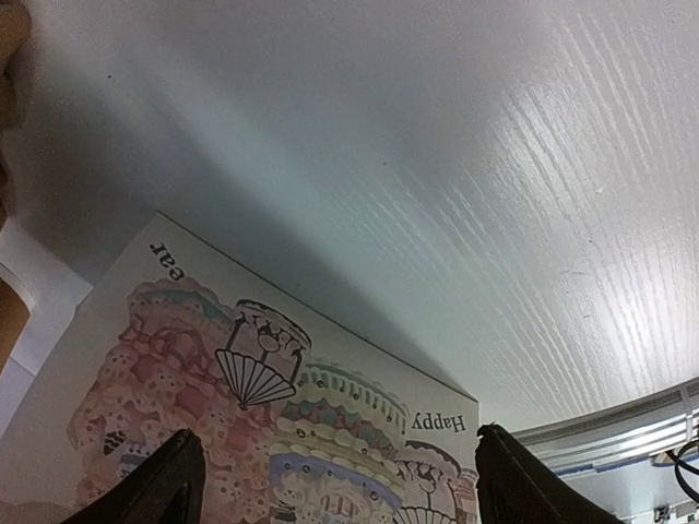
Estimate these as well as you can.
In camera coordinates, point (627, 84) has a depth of 76 mm.
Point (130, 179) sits 140 mm from the camera.
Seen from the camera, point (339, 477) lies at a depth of 132 mm.
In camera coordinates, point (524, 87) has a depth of 87 mm.
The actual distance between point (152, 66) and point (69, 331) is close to 94 mm.
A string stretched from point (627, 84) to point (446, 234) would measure 79 mm.
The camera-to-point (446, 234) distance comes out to 128 mm.
